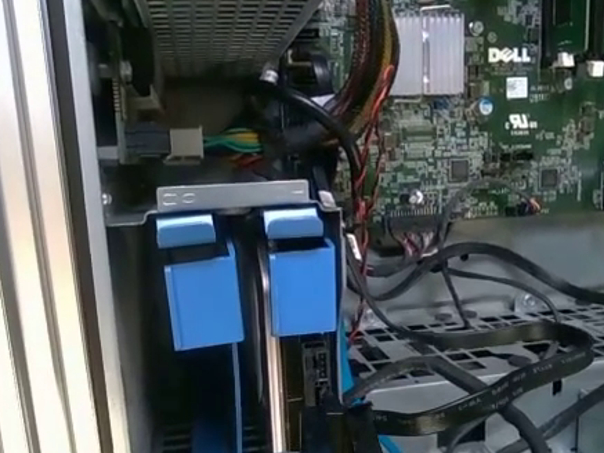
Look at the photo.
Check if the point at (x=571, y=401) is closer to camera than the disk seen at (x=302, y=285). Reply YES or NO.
NO
